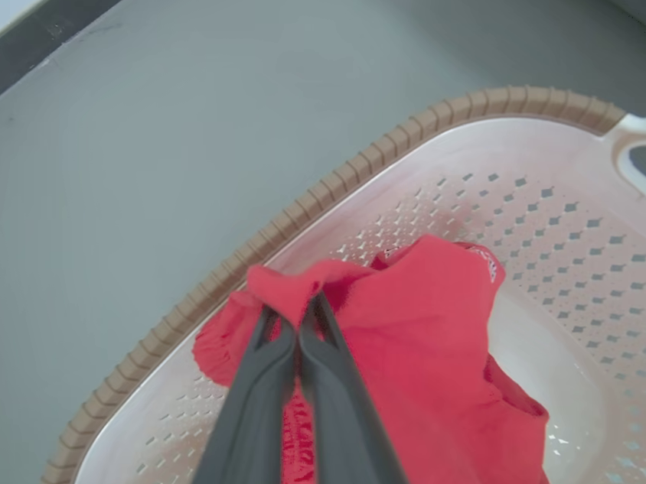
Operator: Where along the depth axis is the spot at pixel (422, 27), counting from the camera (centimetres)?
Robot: 33.2 centimetres
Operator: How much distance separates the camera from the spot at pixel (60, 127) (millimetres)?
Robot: 363 millimetres
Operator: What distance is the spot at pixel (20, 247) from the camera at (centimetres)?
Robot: 35.4 centimetres
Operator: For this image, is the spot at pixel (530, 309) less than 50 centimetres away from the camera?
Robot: Yep
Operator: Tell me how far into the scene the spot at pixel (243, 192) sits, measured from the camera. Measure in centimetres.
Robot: 33.2 centimetres
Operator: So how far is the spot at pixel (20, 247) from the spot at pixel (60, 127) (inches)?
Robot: 5.0 inches
